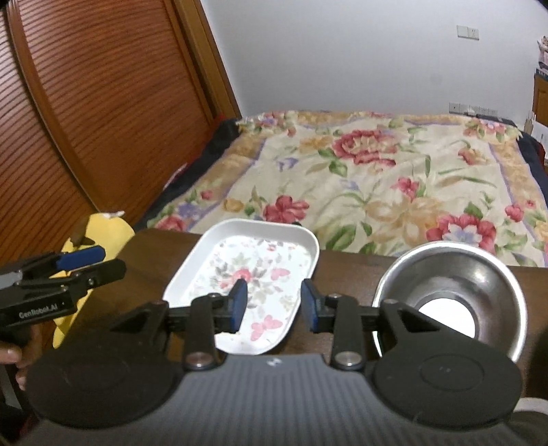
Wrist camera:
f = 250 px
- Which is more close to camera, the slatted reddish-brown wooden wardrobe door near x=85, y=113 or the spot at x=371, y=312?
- Closer: the spot at x=371, y=312
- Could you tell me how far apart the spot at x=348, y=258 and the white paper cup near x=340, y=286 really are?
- I don't see a white paper cup.
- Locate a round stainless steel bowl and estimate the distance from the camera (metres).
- x=451, y=292, 0.169 meters
